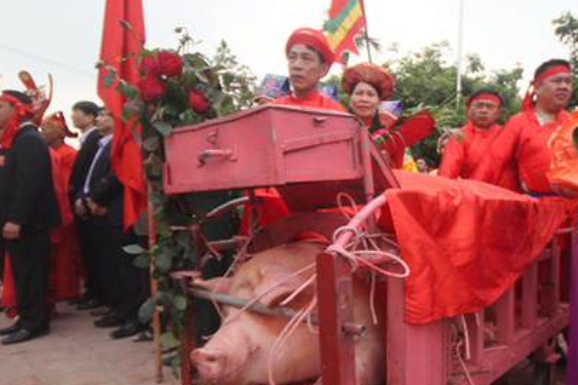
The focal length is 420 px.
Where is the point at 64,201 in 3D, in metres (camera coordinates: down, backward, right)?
(0.12, -5.41, -2.70)

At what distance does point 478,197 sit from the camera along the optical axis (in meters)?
1.77

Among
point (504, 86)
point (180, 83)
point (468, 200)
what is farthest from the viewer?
point (504, 86)

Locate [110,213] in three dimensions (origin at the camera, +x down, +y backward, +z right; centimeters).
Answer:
(22, -451, -181)

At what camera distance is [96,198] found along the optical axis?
4458 millimetres

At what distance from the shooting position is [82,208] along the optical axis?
199 inches

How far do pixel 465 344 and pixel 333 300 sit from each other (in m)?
0.97

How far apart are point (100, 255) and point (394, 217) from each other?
14.5ft

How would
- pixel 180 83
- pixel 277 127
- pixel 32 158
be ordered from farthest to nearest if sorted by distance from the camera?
pixel 32 158, pixel 180 83, pixel 277 127

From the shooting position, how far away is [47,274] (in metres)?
4.77

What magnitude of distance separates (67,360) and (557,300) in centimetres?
403

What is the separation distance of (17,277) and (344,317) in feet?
14.4

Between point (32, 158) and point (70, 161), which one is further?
point (70, 161)

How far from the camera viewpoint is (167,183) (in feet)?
6.53

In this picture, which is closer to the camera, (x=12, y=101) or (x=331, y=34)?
(x=12, y=101)

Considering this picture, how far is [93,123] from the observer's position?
5757mm

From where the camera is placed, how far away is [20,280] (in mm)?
4543

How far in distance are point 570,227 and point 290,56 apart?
2532mm

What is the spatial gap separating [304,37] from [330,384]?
91.6 inches

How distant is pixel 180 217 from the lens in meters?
2.45

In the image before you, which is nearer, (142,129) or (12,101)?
(142,129)

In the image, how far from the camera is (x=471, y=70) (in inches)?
690

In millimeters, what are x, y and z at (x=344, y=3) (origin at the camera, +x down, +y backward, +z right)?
(-3078, -6930, 939)
